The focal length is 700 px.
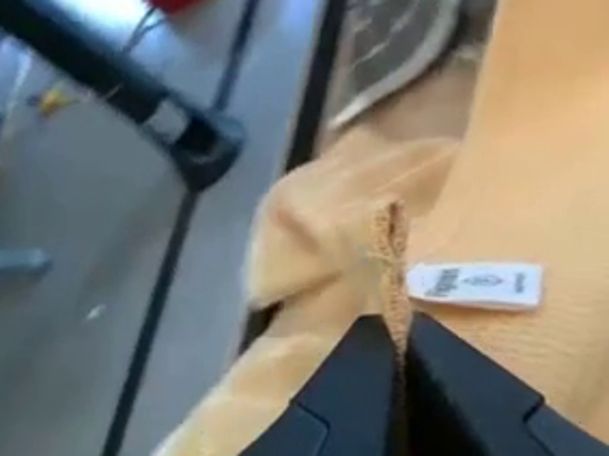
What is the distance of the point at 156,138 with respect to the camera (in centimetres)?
194.9

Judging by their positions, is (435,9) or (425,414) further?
(435,9)

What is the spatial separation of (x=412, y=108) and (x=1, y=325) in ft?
7.093

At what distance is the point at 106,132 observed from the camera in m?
2.543

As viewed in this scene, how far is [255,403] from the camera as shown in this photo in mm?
379

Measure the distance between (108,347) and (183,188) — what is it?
50.4 cm

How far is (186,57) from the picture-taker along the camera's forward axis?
243.5cm

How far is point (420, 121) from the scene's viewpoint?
57.0 cm

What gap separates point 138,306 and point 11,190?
116.1 cm

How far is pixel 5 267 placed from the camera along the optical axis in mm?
2442

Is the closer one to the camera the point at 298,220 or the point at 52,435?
the point at 298,220

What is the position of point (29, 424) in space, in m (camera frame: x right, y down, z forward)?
(-0.794, 0.569, 2.027)

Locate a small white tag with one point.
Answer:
(476, 285)

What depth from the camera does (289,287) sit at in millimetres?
501

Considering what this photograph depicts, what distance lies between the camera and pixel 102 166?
8.011ft

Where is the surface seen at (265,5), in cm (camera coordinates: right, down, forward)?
(-12.4, -72.5, 227.3)

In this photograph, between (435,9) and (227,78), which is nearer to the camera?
(435,9)

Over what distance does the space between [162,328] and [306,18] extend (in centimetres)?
100.5
